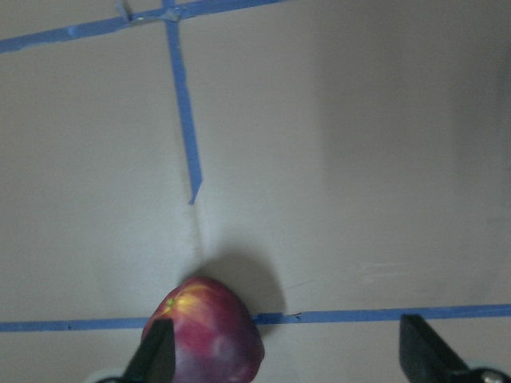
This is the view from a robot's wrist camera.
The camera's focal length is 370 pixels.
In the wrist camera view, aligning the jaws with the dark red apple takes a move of 3.9 centimeters to the left and 6.2 centimeters down.
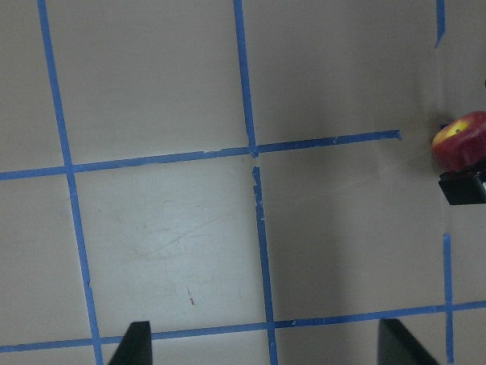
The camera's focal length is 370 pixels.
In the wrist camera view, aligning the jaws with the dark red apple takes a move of 23.5 centimeters to the right and 8.3 centimeters up.
